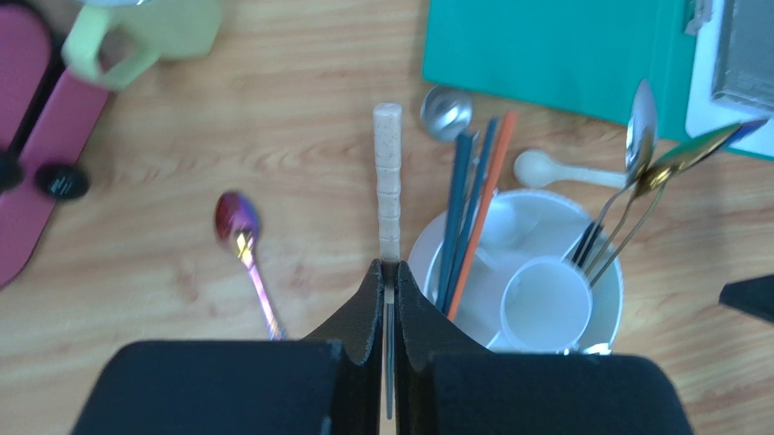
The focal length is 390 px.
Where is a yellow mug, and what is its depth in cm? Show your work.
Location: (172, 27)
Opposite edges: (63, 45), (212, 45)
Apparent size = 212 - 63 = 149 px
True size ~ 10.4 cm
Distance from the camera = focal length * true size / apparent size = 390 * 10.4 / 149 = 27.2 cm
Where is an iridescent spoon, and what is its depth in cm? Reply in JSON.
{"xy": [243, 244], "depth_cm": 32.6}
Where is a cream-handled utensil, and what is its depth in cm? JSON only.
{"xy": [388, 172], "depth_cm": 12.3}
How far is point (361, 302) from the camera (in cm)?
10.1
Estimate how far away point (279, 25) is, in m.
0.335
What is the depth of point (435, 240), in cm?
28.8
